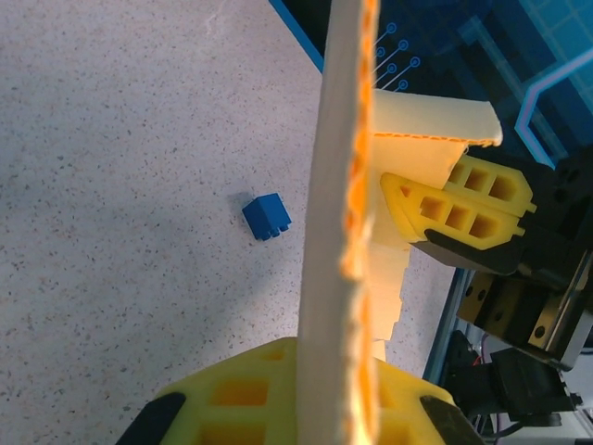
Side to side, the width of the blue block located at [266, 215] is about 4.4 cm.
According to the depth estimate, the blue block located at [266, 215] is 38.5 cm from the camera.
